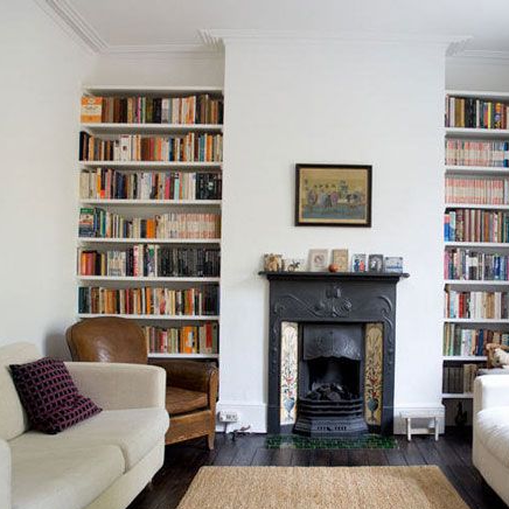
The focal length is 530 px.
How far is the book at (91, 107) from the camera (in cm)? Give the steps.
Opposite edges: (91, 95), (91, 123)
Physical span ≈ 22.8 cm
Apparent span = 123 − 95 = 28 px
Depth = focal length × physical span / apparent span = 530 × 22.8 / 28 = 431.6 cm
